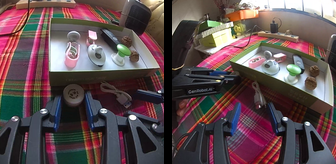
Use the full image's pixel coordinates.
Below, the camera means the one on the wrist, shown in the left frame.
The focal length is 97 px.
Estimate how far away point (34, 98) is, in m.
0.120
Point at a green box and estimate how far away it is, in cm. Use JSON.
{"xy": [88, 78], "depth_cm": 12.7}
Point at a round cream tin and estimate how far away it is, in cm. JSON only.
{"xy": [73, 94], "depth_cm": 11.1}
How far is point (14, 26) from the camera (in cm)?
21.3
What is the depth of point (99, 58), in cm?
16.1
